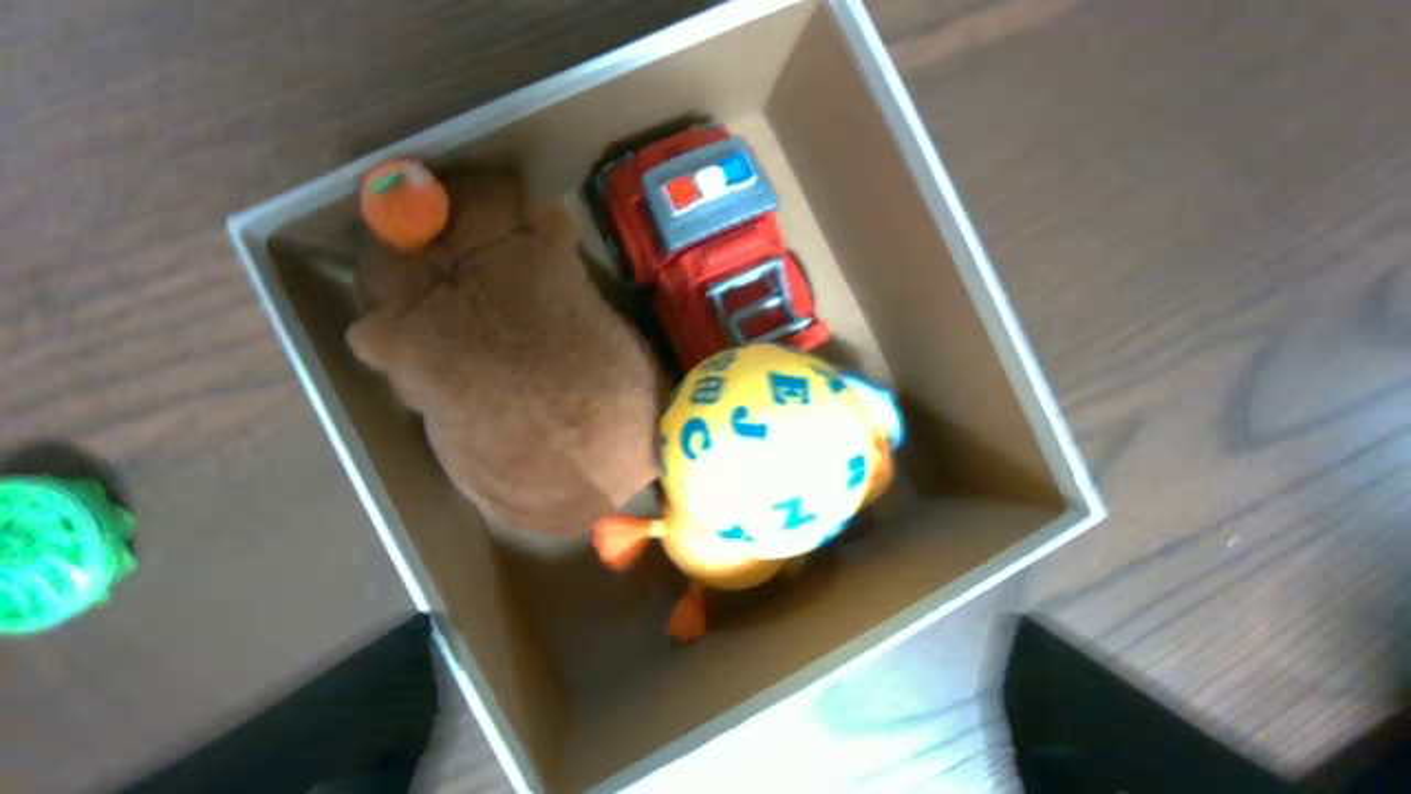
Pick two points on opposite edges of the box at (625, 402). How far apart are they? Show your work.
True size ≈ 18.7 cm
Edge pixels: (374, 528), (974, 228)
Apparent size = sqrt((974 - 374)^2 + (528 - 228)^2) = 671 px
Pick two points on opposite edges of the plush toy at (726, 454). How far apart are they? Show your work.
True size ≈ 6.0 cm
Edge pixels: (674, 397), (812, 549)
Apparent size = sqrt((812 - 674)^2 + (549 - 397)^2) = 205 px
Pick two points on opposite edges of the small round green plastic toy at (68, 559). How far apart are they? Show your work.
True size ≈ 4.8 cm
Edge pixels: (68, 479), (68, 618)
Apparent size = 618 - 479 = 139 px
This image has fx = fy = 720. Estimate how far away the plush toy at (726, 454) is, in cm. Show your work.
Distance from the camera = focal length * true size / apparent size = 720 * 6.0 / 205 = 21.1 cm
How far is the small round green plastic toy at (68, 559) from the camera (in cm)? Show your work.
Distance from the camera = focal length * true size / apparent size = 720 * 4.8 / 139 = 24.9 cm
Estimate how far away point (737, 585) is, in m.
0.259
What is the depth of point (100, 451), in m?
0.266
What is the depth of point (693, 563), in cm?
25.0
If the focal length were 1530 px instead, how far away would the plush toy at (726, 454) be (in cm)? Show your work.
Distance from the camera = focal length * true size / apparent size = 1530 * 6.0 / 205 = 44.8 cm
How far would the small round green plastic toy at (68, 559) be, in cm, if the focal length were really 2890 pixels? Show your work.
Distance from the camera = focal length * true size / apparent size = 2890 * 4.8 / 139 = 99.8 cm
